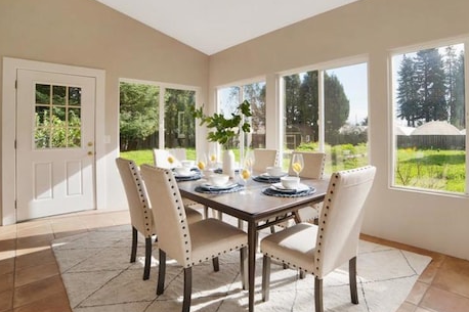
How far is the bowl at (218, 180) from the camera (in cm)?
218.9
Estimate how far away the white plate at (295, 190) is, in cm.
212.5
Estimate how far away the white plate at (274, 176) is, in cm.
266.5
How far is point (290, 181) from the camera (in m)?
2.150
